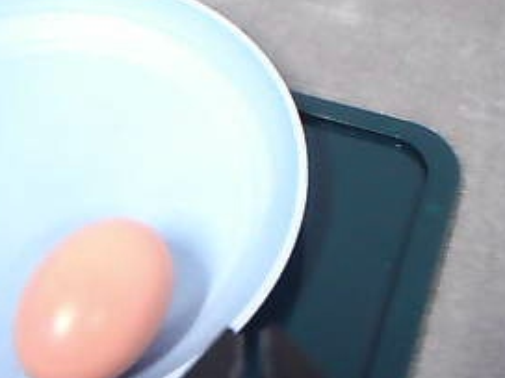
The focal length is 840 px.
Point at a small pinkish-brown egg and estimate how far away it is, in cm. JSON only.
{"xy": [93, 302], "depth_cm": 25.1}
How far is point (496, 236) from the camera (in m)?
0.314
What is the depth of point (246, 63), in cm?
32.7
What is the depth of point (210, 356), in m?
0.112
